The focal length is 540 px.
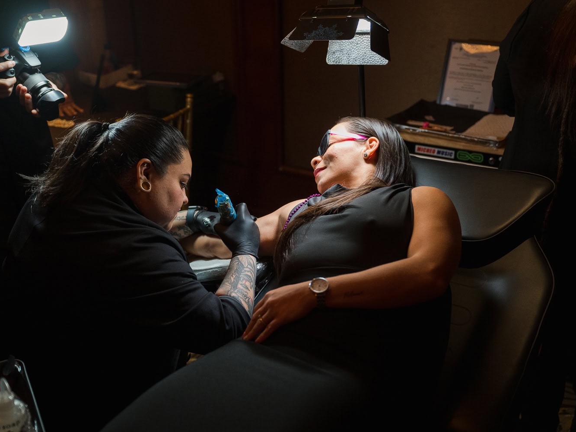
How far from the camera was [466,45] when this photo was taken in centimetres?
250

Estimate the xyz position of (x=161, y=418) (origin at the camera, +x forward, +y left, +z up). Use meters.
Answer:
(1.00, 0.23, -0.37)

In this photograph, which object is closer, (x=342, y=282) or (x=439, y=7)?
(x=342, y=282)

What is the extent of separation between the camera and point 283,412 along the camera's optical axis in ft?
3.27

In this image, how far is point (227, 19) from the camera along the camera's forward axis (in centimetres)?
301

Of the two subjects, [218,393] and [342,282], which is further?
[342,282]

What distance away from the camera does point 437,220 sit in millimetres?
1356

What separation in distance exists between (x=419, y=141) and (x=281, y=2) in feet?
3.70

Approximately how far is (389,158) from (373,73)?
1.24 m

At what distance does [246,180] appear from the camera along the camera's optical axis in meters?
3.37

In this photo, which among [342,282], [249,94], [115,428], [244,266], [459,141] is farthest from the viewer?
[249,94]

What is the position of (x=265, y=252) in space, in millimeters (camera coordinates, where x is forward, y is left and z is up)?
(1804, 75, -122)

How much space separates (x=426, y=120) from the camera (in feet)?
8.06

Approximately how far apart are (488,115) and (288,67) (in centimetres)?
113

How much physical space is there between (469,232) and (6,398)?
1174 mm

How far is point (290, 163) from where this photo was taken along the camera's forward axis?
3.22 metres

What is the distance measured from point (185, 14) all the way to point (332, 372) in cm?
260

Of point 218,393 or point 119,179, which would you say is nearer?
point 218,393

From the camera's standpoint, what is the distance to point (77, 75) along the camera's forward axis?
297cm

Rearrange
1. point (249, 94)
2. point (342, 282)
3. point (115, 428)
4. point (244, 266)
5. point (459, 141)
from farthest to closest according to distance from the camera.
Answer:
point (249, 94), point (459, 141), point (244, 266), point (342, 282), point (115, 428)

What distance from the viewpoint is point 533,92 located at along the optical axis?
1.61m

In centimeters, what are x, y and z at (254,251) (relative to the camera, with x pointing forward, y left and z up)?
(164, 10, -11)

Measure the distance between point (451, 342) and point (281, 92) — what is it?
198 cm
